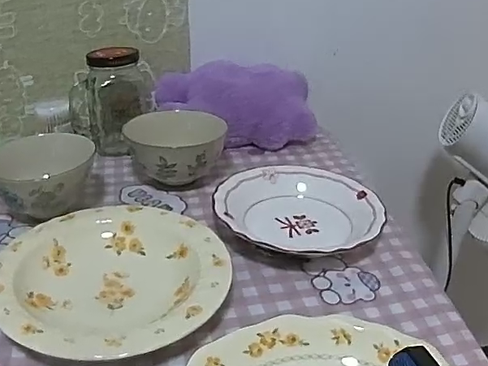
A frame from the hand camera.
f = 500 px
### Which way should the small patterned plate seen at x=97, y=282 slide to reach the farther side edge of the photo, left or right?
right

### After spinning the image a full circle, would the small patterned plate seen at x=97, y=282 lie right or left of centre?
left

